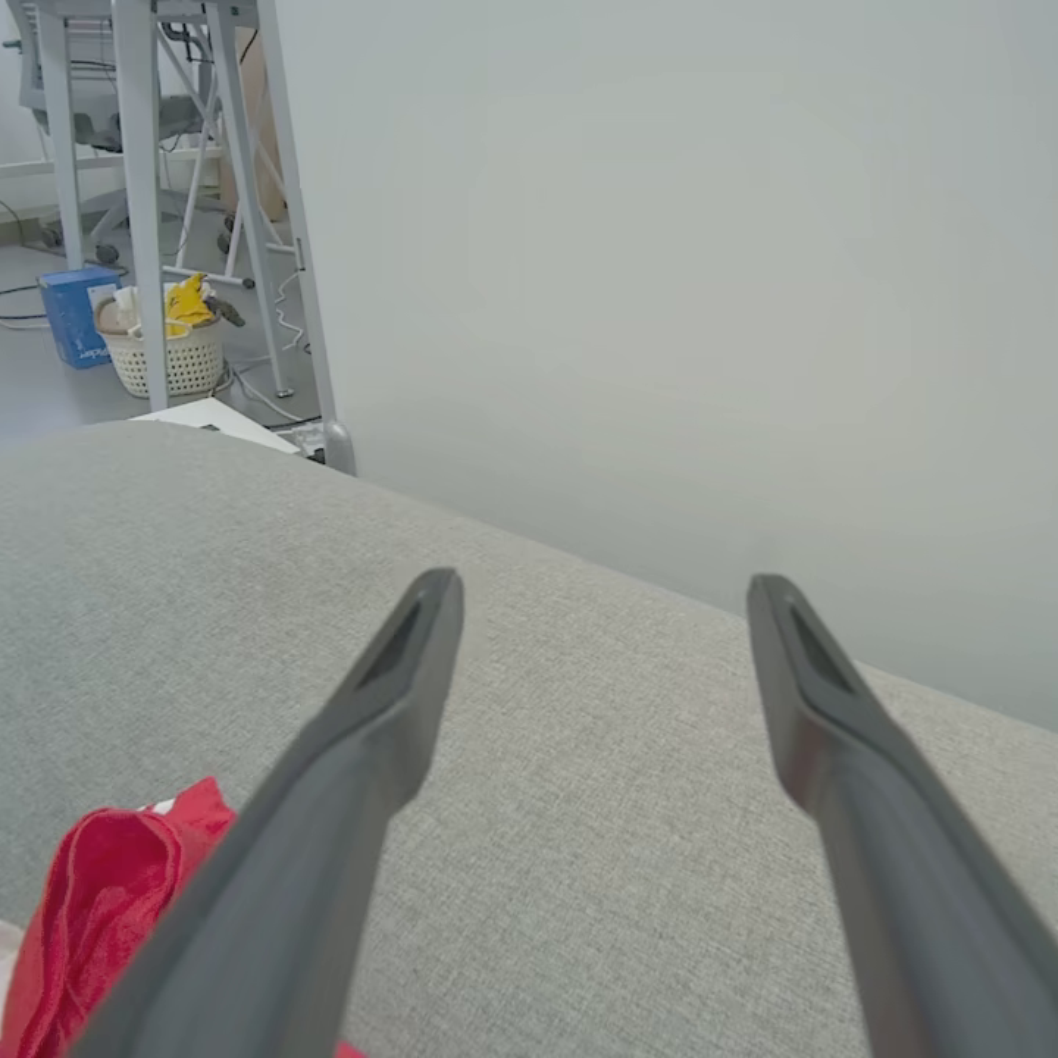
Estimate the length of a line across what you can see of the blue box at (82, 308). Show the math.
Actual size ≈ 21.6 cm
Edge pixels: (76, 271), (92, 364)
Size in pixels = sqrt((92 - 76)^2 + (364 - 271)^2) = 94 px
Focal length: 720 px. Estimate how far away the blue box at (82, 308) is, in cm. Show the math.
Depth = focal length * actual size / size in pixels = 720 * 21.6 / 94 = 165.4 cm
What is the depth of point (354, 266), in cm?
75.5
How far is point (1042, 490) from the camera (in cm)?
47.8
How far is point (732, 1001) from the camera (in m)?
0.237
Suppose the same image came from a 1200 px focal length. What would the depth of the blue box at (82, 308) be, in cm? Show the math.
Depth = focal length * actual size / size in pixels = 1200 * 21.6 / 94 = 275.7 cm
